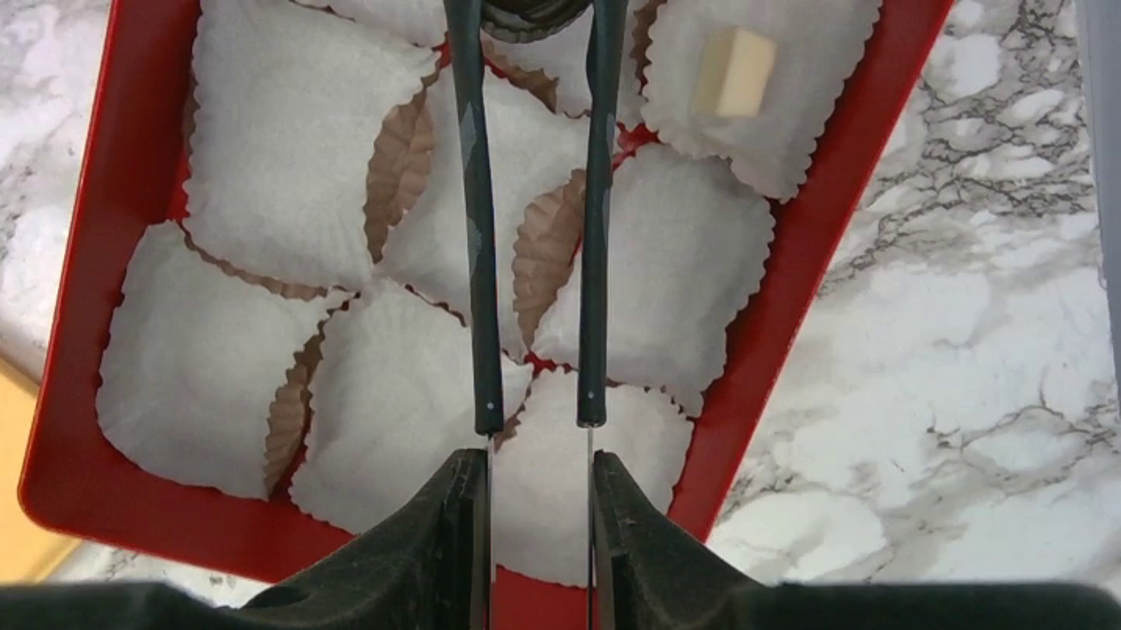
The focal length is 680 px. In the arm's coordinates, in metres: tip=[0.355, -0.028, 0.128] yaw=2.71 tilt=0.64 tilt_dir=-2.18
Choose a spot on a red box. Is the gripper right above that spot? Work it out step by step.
Red box: pixel (133, 172)
Spot straight below the gripper: (516, 366)
Error right in the image ≈ -0.109 m
Error up in the image ≈ 0.067 m
Image right, in the arm's axes = (cos(yaw), sin(yaw)) = (cos(2.71), sin(2.71)) = (-0.908, 0.418)
Image up, in the arm's axes = (-sin(yaw), cos(yaw)) = (-0.418, -0.908)
Move = error right × image right + error up × image up = -0.109 × (-0.908, 0.418) + 0.067 × (-0.418, -0.908) = (0.071, -0.106) m
Target = tip + move = (0.355, -0.028) + (0.071, -0.106) = (0.426, -0.134) m
Distance to move = √(0.071² + (-0.106)²) = 0.128 m
Lined up (within 0.02 m)? 0.128 ≥ 0.02, so no
